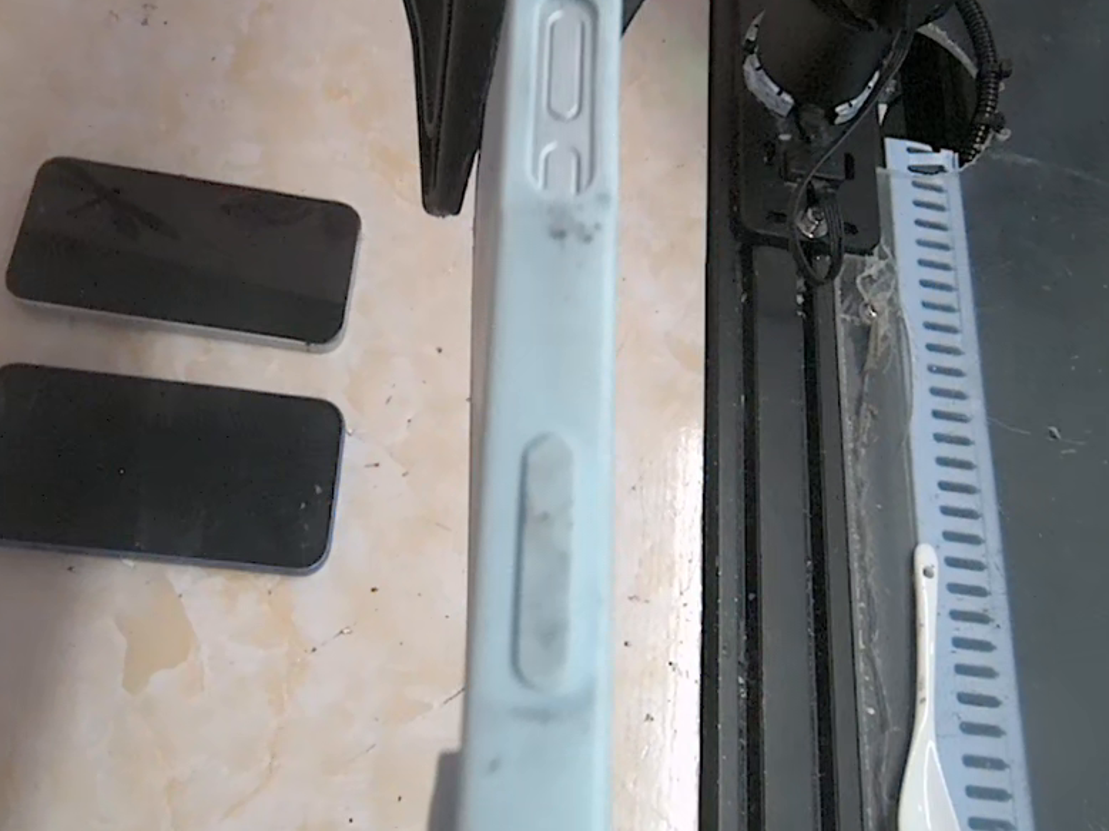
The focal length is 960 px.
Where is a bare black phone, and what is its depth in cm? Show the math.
Location: (140, 243)
Opposite edges: (21, 225), (350, 278)
Size in the image = sqrt((350 - 21)**2 + (278 - 225)**2) = 333 px
Physical size ~ 14.6 cm
Distance = focal length * physical size / size in the image = 960 * 14.6 / 333 = 42.1 cm
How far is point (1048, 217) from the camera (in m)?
0.493
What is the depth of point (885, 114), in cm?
51.2
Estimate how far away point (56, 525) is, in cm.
37.6
